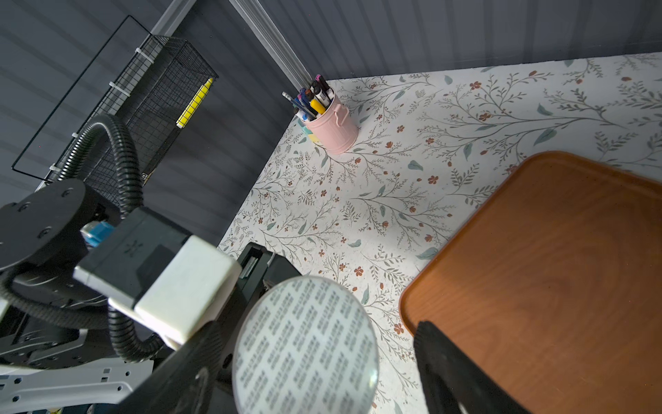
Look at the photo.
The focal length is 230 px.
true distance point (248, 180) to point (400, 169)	51.8 cm
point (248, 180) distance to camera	78.2 cm
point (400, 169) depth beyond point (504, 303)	16.9 cm
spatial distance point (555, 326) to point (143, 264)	38.0 cm
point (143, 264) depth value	8.2 cm
